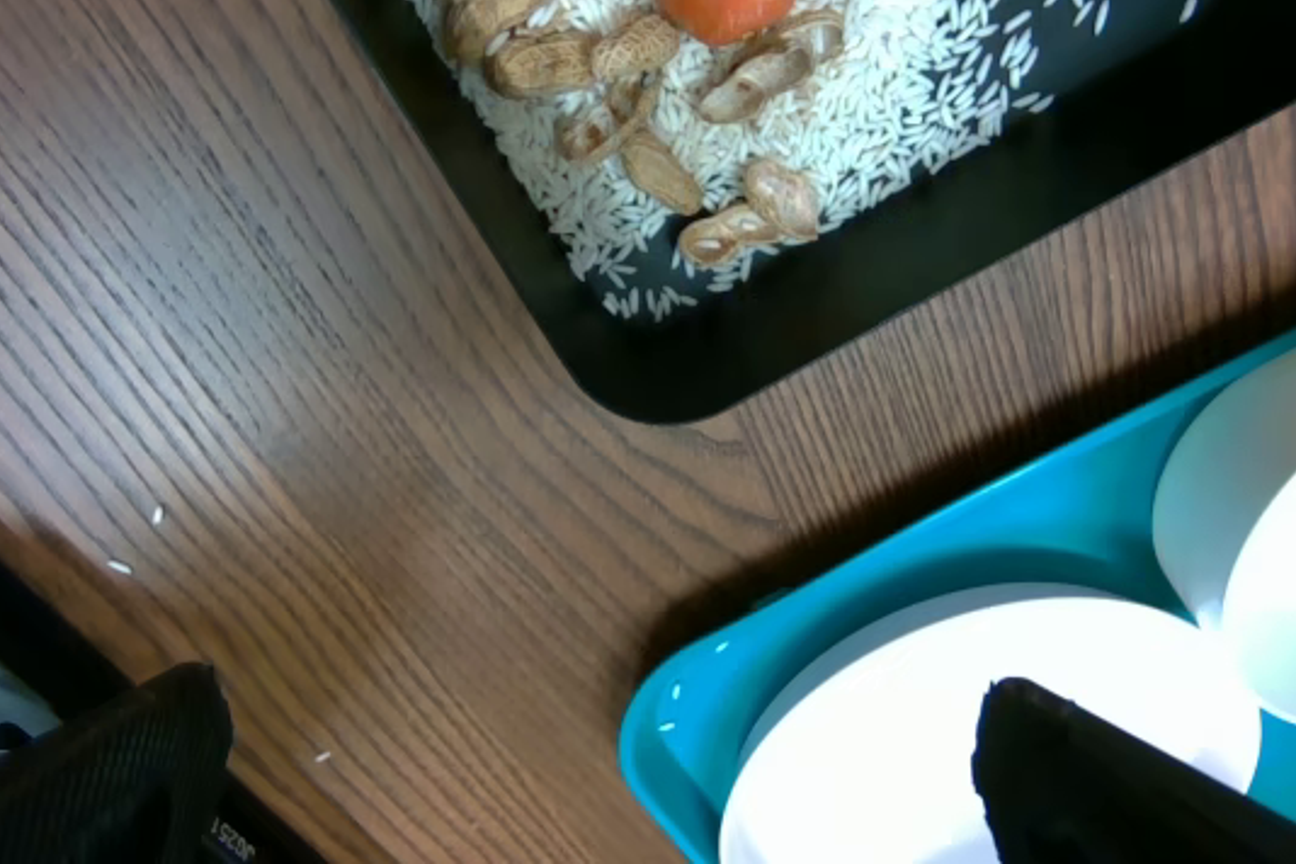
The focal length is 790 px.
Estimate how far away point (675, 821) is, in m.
0.28
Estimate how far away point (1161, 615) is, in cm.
23.0
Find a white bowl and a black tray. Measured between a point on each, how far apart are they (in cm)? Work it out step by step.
White bowl: at (1268, 489), depth ≈ 19.3 cm
Black tray: at (1166, 86), depth ≈ 17.4 cm
Gap in the image plane ≈ 9.9 cm
Depth gap = 19.3 - 17.4 = 1.9 cm
Straight-line distance = √(gap in the image plane² + depth gap²) = √(9.9² + 1.9²) = 10.1 cm
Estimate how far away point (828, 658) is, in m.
0.25
